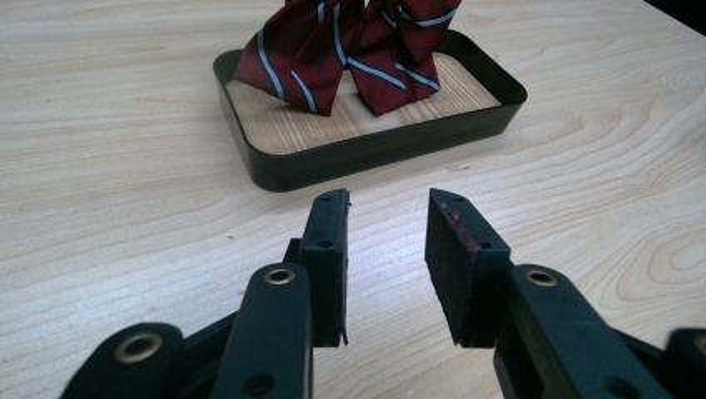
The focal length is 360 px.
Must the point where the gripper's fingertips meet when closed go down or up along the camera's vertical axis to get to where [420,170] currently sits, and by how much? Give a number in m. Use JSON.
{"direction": "up", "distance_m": 0.027}

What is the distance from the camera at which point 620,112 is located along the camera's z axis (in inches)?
12.44

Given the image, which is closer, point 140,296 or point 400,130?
point 140,296

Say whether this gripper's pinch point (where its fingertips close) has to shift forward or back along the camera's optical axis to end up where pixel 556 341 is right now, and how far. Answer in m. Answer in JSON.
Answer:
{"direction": "back", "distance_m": 0.060}

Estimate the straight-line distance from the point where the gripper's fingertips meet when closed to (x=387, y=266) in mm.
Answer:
79

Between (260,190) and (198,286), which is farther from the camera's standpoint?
(260,190)

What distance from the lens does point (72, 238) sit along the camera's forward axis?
0.169m

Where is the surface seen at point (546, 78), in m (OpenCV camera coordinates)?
(0.178, -0.111, 0.330)

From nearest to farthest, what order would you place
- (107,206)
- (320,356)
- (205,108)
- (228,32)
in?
(320,356), (107,206), (205,108), (228,32)

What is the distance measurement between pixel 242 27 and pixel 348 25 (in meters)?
0.127

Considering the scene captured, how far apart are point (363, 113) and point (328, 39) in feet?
0.169

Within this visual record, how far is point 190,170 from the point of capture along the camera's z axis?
20.4 cm

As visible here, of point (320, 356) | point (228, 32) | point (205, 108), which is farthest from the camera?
point (228, 32)

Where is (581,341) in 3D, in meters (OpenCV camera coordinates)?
(0.034, 0.021, 0.053)

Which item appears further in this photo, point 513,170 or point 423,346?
point 513,170

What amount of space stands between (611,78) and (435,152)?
23.9 cm

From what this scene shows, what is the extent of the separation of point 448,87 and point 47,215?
0.264m

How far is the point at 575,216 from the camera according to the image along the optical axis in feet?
0.754

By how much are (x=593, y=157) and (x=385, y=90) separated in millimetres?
167

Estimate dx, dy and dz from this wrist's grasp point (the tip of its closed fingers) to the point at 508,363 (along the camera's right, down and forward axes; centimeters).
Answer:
(2.0, 2.3, -4.6)

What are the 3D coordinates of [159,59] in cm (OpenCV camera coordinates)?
(-14.0, -10.2, 25.8)

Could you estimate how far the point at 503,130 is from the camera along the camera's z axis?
265mm

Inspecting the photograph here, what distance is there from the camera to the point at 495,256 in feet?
0.241

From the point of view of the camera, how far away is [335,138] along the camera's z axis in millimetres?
225

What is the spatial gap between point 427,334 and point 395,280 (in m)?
0.030

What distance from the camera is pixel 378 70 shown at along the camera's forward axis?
0.243 metres

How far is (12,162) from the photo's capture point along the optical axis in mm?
188
